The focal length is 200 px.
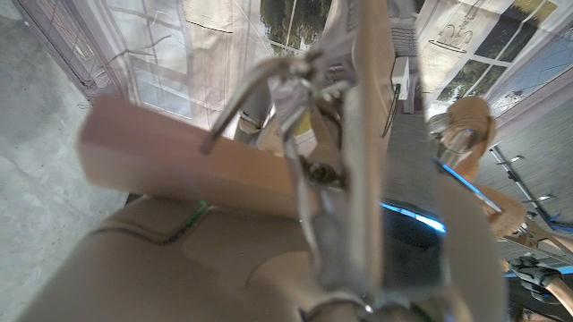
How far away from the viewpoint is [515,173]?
1528 millimetres

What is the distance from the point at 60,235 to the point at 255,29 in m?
1.05

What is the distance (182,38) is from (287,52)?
0.28 meters

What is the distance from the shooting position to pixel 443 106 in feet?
2.00

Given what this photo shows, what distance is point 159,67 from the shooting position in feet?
1.90

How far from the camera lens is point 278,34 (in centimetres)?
47.9

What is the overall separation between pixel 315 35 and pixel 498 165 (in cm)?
198.8

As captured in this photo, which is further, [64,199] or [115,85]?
[64,199]

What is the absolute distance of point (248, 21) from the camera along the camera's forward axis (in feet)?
1.55

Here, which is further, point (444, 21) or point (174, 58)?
point (174, 58)

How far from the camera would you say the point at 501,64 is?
0.54 metres

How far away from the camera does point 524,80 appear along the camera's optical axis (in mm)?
638

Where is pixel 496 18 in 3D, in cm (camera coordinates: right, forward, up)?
(46.2, 44.6, 31.0)

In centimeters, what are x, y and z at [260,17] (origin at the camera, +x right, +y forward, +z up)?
(-7.0, 46.4, 32.5)

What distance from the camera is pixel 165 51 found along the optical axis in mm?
545

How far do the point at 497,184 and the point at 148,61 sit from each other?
2.38 m

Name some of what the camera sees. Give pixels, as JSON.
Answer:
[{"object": "wooden bar", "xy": [198, 165]}, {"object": "metal hook", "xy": [234, 100]}]
